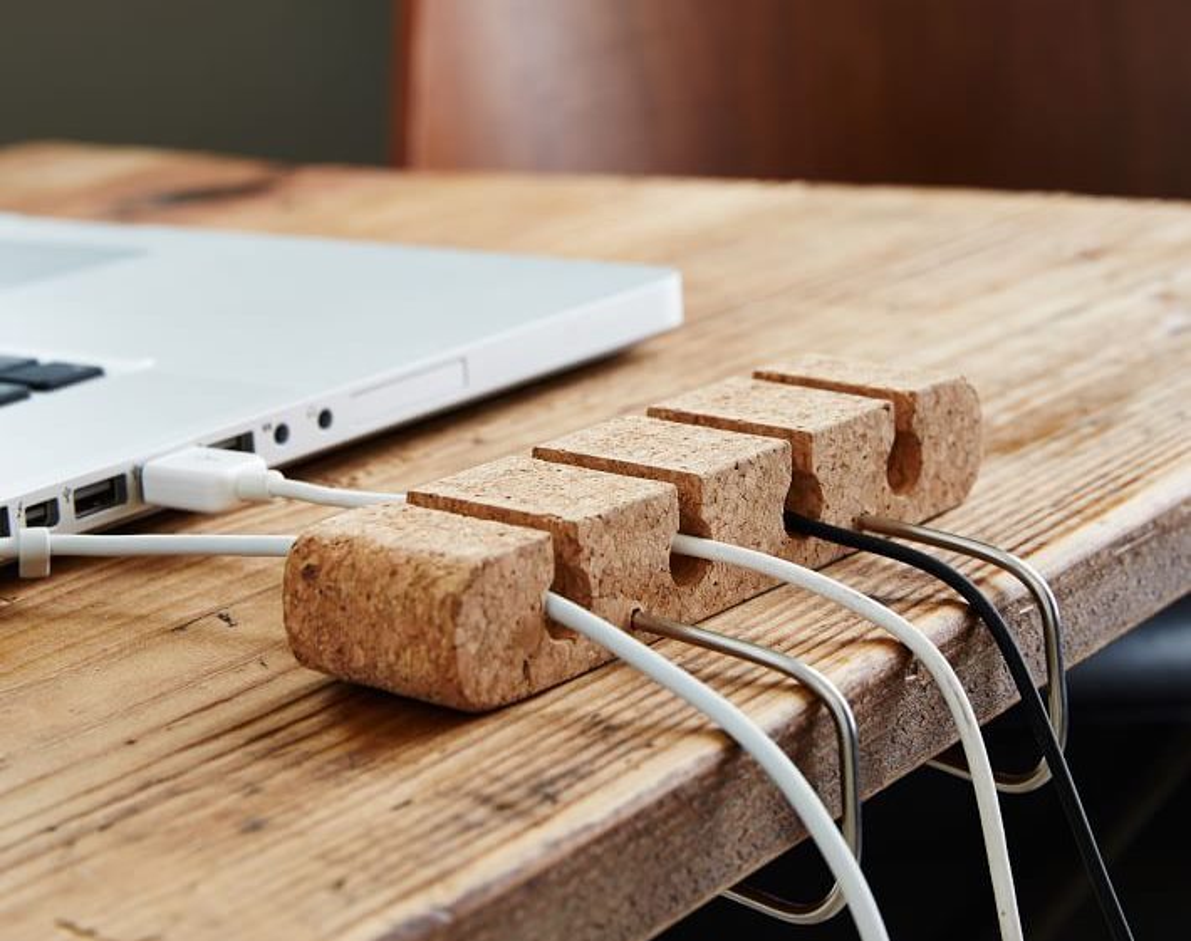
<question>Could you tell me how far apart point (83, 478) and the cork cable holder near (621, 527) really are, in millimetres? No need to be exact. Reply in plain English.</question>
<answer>The segment joining point (83, 478) and the cork cable holder near (621, 527) has a length of 120 mm.</answer>
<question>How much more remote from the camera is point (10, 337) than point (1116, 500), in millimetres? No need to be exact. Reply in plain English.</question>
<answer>The depth of point (10, 337) minus the depth of point (1116, 500) comes out to 89 mm.</answer>
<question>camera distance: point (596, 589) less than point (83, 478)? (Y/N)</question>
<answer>Y.</answer>
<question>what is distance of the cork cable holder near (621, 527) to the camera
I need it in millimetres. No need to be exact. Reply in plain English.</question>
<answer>The camera sees the cork cable holder near (621, 527) at a depth of 460 mm.</answer>
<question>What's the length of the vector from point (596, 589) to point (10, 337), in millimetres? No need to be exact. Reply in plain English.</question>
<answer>The distance separating point (596, 589) and point (10, 337) is roughly 230 mm.</answer>
